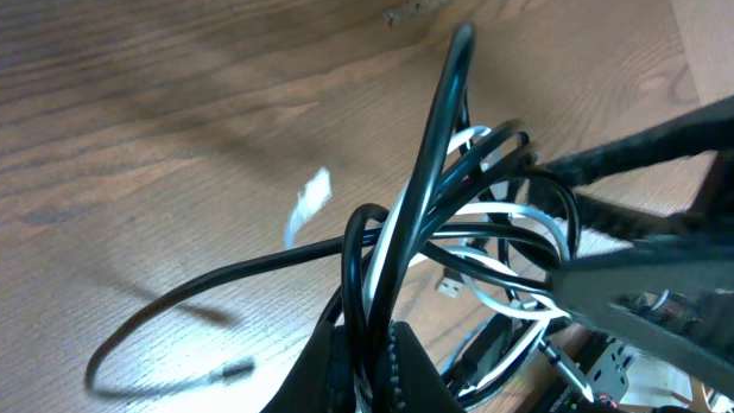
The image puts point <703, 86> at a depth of 642 mm.
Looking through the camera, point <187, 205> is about 267 mm away.
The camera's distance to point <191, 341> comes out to 265 mm.
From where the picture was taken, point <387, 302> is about 90 mm away.
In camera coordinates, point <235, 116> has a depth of 285 mm.
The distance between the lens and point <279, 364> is 293 mm.
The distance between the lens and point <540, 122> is 451 mm.
